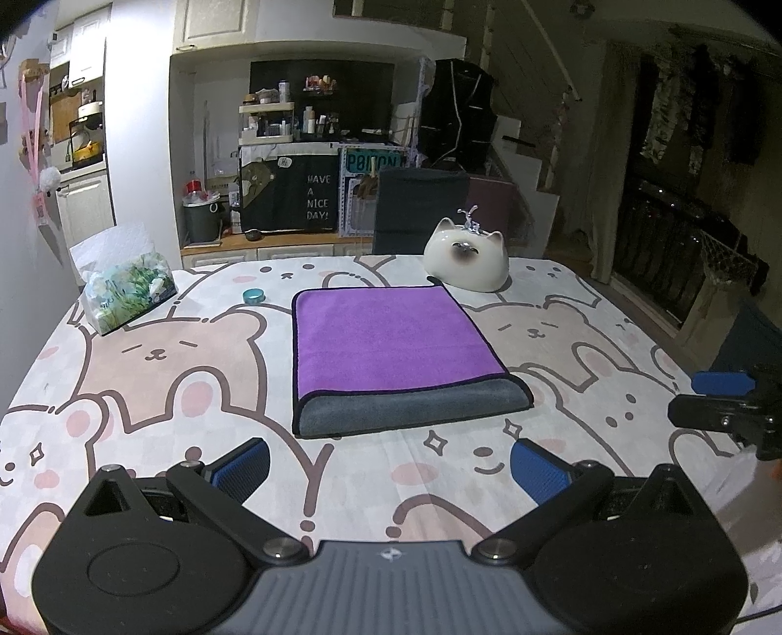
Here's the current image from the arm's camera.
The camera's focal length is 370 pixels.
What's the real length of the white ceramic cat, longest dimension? approx. 0.173 meters
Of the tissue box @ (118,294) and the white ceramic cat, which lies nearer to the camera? the tissue box
